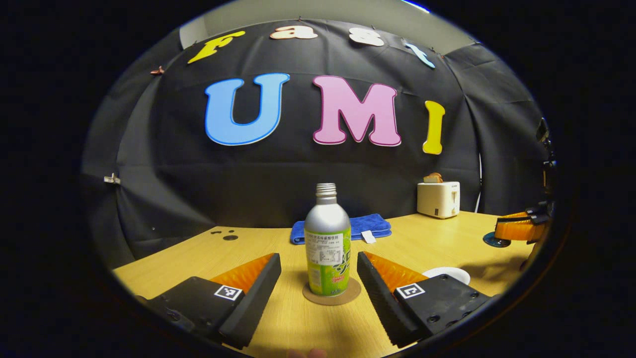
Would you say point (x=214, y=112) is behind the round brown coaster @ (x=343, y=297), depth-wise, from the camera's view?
Yep
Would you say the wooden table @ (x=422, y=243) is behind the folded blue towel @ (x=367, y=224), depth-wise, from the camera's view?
Nope
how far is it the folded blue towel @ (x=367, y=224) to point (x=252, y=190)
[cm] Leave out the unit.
41.8
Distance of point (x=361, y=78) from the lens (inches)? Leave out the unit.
19.4
